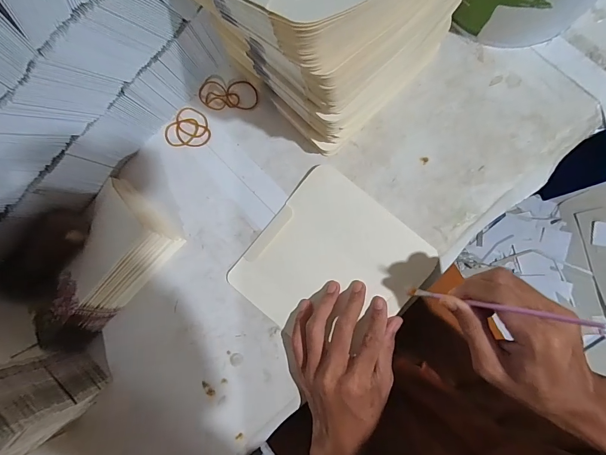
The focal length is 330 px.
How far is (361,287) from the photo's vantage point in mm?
339

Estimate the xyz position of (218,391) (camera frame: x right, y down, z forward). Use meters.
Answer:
(-0.092, 0.178, 0.356)

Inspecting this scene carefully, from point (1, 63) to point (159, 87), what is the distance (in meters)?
0.132

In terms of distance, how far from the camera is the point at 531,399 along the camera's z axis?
0.246 m

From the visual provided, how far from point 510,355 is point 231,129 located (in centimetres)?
34.2

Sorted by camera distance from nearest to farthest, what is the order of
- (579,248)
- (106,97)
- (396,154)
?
(106,97), (396,154), (579,248)

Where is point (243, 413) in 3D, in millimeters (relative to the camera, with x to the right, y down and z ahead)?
(-64, 201, 353)

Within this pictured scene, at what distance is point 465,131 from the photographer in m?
0.343

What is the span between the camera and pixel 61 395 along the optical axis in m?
0.309

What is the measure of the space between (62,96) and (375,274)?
1.063 feet

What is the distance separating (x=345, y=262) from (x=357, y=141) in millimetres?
133

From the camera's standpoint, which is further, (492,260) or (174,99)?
(492,260)

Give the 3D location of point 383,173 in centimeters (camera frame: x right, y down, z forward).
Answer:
(8.6, -5.9, 35.4)

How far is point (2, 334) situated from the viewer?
317 millimetres

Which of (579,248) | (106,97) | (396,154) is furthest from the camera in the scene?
(579,248)

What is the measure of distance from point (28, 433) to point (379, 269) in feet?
1.126

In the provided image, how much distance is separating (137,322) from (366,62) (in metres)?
0.354

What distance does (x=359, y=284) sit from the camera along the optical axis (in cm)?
34.3

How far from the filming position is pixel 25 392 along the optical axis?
288mm

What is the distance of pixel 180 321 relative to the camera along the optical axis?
0.369 metres

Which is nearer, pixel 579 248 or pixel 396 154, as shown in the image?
pixel 396 154

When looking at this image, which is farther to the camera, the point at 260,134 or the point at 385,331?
the point at 260,134

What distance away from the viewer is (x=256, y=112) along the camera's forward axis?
370mm
